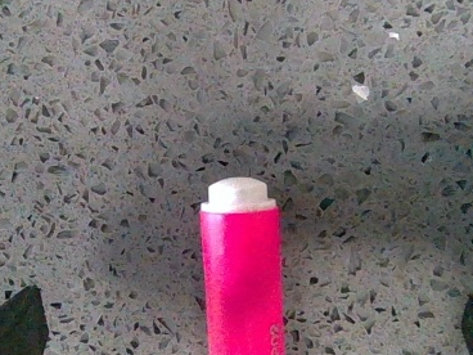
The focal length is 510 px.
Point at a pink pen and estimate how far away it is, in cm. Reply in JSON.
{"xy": [246, 337], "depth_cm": 9.8}
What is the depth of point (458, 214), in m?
0.102
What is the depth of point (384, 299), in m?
0.105
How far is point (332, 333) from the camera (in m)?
0.107
